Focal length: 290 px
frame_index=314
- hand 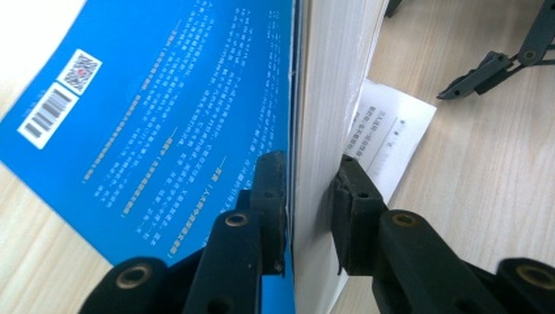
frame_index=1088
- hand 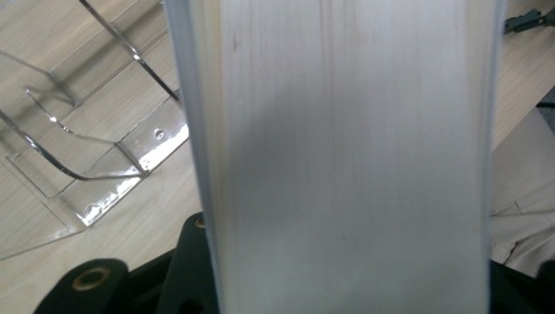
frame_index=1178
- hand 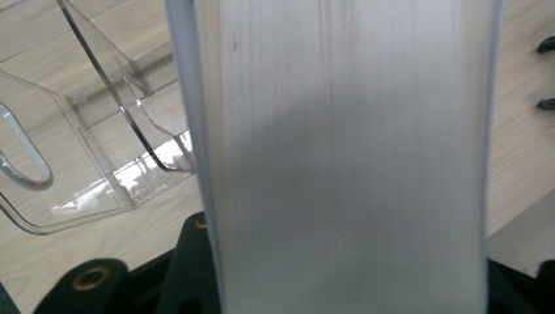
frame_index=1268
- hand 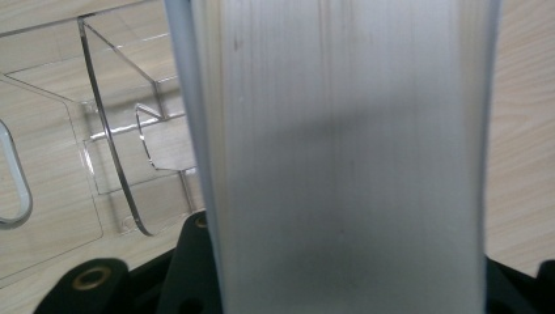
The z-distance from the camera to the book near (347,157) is 6 centimeters.
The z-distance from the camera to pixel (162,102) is 29 centimeters.
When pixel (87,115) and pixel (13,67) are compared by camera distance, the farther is pixel (87,115).
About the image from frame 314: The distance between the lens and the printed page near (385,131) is 20 centimeters.
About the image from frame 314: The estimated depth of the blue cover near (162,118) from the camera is 21 centimeters.
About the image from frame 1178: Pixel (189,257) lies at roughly 7 centimeters from the camera.
